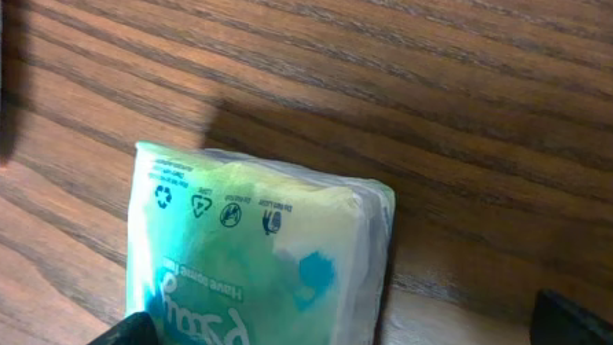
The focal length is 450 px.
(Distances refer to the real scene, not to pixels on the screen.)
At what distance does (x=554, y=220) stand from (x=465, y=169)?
0.85 inches

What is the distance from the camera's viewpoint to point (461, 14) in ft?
0.310

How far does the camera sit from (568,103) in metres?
0.090

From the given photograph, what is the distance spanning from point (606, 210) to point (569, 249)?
0.43 inches

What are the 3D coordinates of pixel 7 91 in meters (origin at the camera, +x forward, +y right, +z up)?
(0.131, -0.084, 0.023)

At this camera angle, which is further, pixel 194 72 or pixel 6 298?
pixel 6 298

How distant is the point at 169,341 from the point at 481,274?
0.067 metres

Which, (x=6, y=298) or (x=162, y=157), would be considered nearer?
(x=162, y=157)

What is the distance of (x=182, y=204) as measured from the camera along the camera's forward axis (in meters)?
0.087

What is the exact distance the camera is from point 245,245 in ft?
0.271

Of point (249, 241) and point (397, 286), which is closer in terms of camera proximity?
point (249, 241)

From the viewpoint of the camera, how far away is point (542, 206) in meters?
0.092

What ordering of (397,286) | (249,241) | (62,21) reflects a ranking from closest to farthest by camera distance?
(249,241), (397,286), (62,21)

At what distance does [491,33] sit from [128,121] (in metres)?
0.092

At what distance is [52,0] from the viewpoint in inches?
4.89

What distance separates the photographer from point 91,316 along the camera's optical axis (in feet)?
0.421

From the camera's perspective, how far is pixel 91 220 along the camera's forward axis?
0.413ft

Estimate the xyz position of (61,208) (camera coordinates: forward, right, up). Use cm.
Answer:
(12.9, -6.9, -1.0)

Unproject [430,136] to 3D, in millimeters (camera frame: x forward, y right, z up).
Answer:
(98, 28, 8)

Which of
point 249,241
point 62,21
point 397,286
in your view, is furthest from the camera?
point 62,21

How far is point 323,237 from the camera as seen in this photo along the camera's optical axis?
0.080 metres

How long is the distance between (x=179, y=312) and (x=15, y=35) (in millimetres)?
96

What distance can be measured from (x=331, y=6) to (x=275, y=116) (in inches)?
1.12
